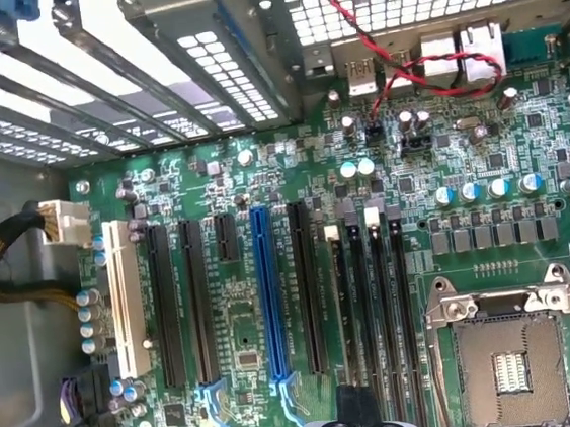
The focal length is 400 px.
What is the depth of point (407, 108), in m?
0.21
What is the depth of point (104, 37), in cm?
12.1
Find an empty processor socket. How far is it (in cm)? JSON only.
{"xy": [511, 369], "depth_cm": 19.9}
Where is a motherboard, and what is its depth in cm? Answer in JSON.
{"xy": [506, 133], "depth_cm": 20.0}
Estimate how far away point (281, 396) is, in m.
0.22
